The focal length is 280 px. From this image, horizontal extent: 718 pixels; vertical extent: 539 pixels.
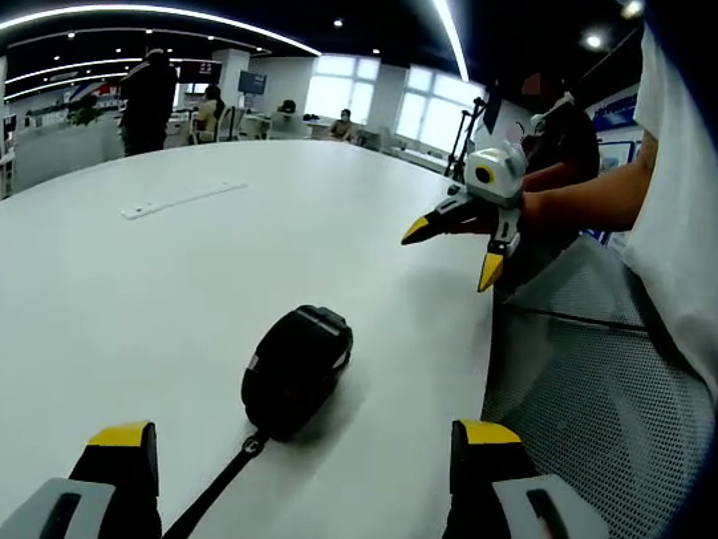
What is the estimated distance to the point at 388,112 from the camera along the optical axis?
5.264 m

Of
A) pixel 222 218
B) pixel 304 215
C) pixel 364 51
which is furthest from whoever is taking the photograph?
pixel 364 51

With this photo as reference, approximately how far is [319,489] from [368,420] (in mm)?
73

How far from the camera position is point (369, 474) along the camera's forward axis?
0.166 m

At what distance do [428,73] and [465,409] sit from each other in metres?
6.162

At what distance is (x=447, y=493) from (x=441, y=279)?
1.060 feet

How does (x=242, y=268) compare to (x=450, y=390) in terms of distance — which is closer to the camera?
(x=450, y=390)

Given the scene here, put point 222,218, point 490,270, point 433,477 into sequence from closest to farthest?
point 433,477 < point 490,270 < point 222,218

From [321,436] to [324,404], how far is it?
0.030 metres

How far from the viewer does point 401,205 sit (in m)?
0.733

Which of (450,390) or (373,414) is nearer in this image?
(373,414)

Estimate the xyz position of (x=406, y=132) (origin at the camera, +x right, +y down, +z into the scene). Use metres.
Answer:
(1.060, -2.826, 5.264)

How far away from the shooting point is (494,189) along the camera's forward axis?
32.1cm

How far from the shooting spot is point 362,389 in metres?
0.232

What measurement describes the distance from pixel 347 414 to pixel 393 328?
0.126 meters

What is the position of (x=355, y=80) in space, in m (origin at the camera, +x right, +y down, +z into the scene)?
(0.072, -4.265, 5.301)

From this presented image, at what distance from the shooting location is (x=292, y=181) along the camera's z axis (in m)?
0.697

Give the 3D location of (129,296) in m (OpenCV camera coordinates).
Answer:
(-0.252, 0.027, 0.233)

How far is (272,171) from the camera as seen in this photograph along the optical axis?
2.444ft

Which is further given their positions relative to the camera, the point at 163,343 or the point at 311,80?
the point at 311,80

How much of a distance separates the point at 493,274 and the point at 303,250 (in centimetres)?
26.2

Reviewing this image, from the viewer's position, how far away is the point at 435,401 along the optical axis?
23.7cm

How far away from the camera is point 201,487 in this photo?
12.0 centimetres
